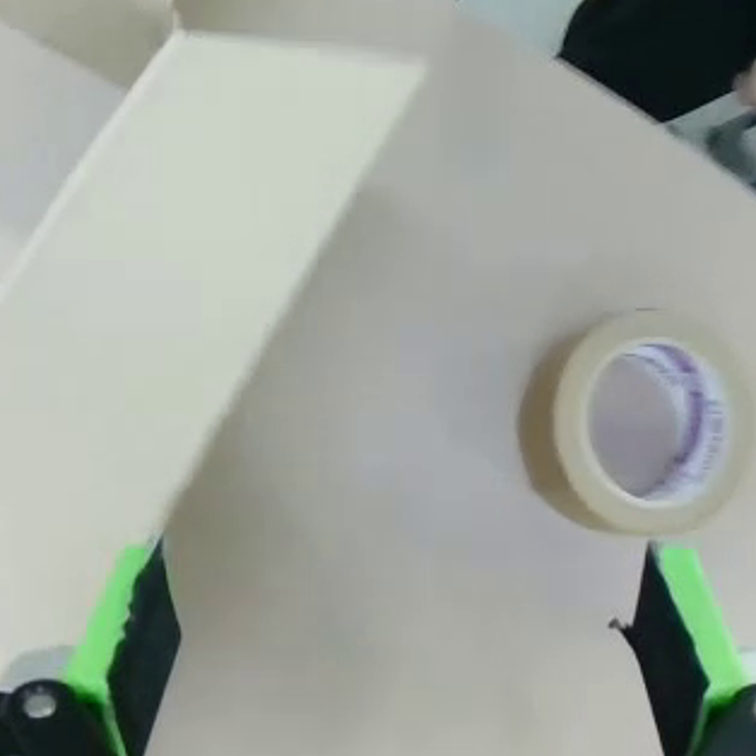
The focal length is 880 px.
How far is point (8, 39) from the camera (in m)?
0.453
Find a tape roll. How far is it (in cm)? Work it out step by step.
Position in the image: (636, 412)
Edges: (636, 314), (636, 533)
Size in pixels = 533 - 314 = 219 px
Real size ~ 10.3 cm
Distance = focal length * real size / size in pixels = 880 * 10.3 / 219 = 41.4 cm
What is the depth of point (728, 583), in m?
0.414
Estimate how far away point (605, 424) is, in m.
0.424
